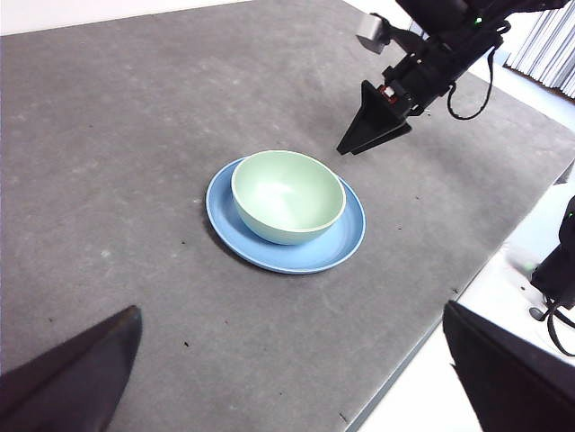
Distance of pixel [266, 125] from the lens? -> 66.1 cm
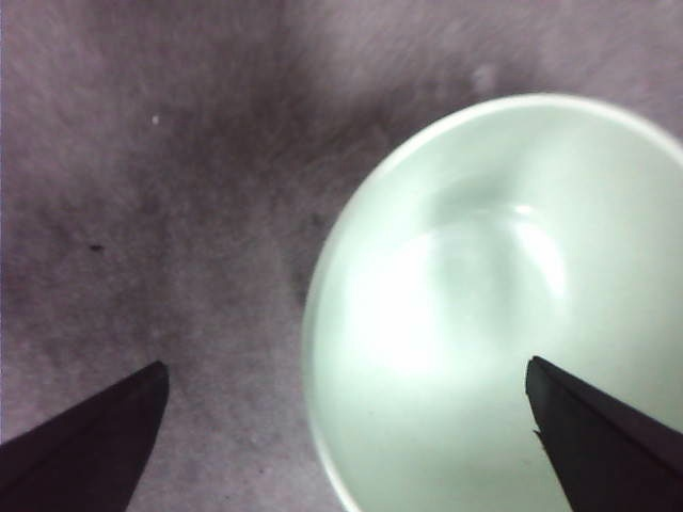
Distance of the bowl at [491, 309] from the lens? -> 18.3 cm
